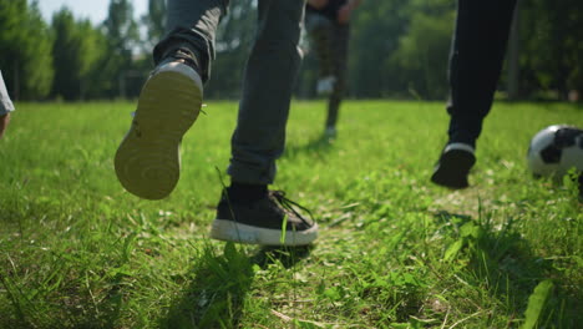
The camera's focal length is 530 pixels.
Does the dark shoe @ <160, 128> measure less than 0.038 metres from side to side?
No.
Length of the dark shoe @ <160, 128> (longest side)? (Unit: meters) Reply in plain English.
around 0.270 metres
What's the z-distance of the dark shoe @ <160, 128> from the camera? (Unit: meters) Reply in plain English.
Its depth is about 0.962 metres.
